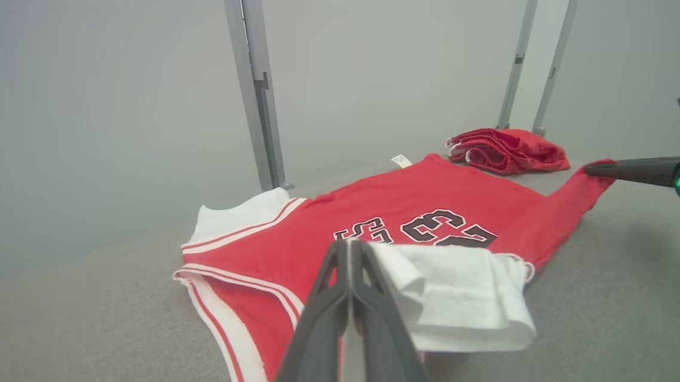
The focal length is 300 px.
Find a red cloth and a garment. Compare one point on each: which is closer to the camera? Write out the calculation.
Red cloth: pixel (504, 151), depth ~ 45.8 cm
Garment: pixel (432, 203), depth ~ 38.3 cm
Compare the depths: 38.3 < 45.8
Closer to the camera: garment
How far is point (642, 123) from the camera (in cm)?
87.0
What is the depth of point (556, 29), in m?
0.980
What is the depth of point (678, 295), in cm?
26.7
